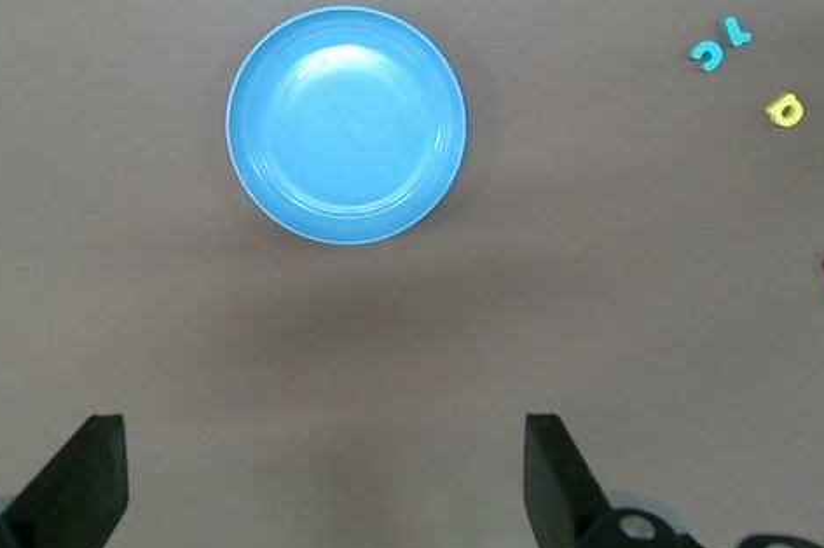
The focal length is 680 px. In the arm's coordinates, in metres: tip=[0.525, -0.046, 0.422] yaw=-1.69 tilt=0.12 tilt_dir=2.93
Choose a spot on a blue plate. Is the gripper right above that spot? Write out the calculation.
Blue plate: pixel (348, 123)
Spot straight below the gripper: (363, 145)
Gap right in the picture ≈ -0.011 m
Gap up in the picture ≈ 0.019 m
Picture right, in the arm's axes = (cos(yaw), sin(yaw)) = (cos(-1.69), sin(-1.69)) = (-0.119, -0.993)
Picture up, in the arm's axes = (-sin(yaw), cos(yaw)) = (0.993, -0.119)
Move = gap right × picture right + gap up × picture up = -0.011 × (-0.119, -0.993) + 0.019 × (0.993, -0.119) = (0.020, 0.009) m
New position = tip + move = (0.525, -0.046) + (0.020, 0.009) = (0.545, -0.037) m
Length of the move = √(0.020² + 0.009²) = 0.022 m
Lined up (within 0.02 m)? 0.022 ≥ 0.02, so no
